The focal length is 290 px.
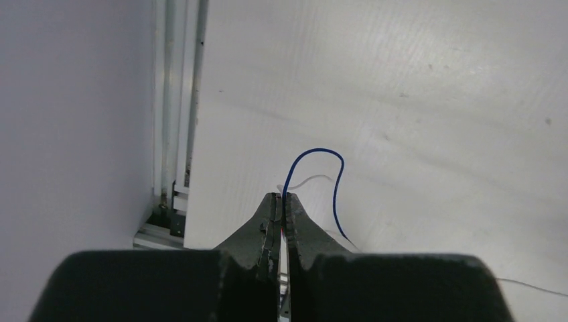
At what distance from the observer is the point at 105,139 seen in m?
0.243

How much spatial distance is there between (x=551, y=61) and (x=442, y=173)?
0.383 ft

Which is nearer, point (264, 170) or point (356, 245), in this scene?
point (264, 170)

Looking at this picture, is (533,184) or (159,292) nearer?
(159,292)

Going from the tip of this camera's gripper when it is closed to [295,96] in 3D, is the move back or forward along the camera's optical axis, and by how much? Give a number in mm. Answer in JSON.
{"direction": "forward", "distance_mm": 106}

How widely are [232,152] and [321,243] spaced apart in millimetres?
227

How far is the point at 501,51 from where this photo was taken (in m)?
0.216

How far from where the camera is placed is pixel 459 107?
242 millimetres

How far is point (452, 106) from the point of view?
24.2cm

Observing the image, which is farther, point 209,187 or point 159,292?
point 209,187

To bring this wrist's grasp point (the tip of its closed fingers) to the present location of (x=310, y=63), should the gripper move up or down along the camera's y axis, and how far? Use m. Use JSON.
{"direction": "up", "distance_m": 0.100}

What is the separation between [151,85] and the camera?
0.905 feet

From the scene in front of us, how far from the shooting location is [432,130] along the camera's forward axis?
25.6 centimetres

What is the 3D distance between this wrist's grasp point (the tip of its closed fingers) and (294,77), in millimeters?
134

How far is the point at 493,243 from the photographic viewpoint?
315 mm

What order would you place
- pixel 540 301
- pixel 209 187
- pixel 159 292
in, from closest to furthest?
pixel 159 292, pixel 209 187, pixel 540 301

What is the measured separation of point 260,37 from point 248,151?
10.9 cm

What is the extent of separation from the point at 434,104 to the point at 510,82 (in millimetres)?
57

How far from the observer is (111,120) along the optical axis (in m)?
0.243

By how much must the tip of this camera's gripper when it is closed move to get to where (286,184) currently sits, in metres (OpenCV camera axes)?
(0.000, 0.004, 0.151)

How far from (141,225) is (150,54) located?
22.7 cm

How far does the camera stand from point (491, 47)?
0.215 meters

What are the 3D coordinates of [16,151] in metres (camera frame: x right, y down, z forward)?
(-0.162, -0.007, 0.170)

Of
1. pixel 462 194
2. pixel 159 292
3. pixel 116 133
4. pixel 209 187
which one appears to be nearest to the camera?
pixel 159 292

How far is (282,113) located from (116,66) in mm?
139

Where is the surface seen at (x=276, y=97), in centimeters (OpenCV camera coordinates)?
(-1.1, -5.8, 25.9)

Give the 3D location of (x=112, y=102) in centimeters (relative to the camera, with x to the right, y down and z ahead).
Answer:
(-14.5, -4.9, 23.7)
